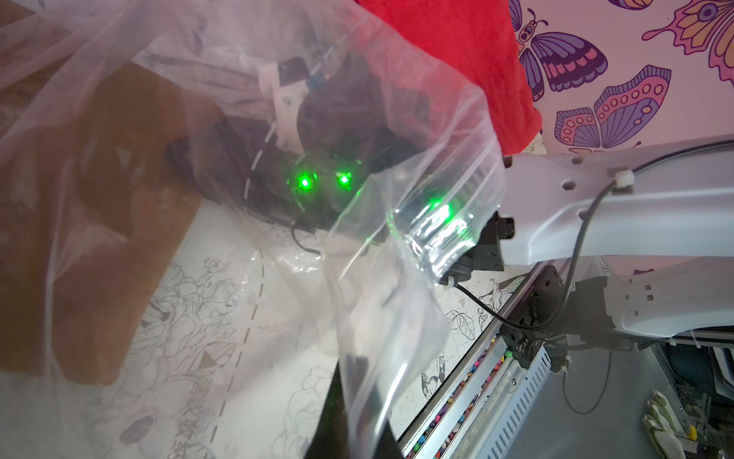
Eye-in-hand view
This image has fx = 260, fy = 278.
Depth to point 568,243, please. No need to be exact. 15 cm
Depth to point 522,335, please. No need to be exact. 43 cm
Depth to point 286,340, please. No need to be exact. 28 cm
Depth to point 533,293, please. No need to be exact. 46 cm
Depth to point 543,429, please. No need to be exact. 41 cm
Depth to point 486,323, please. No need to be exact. 42 cm
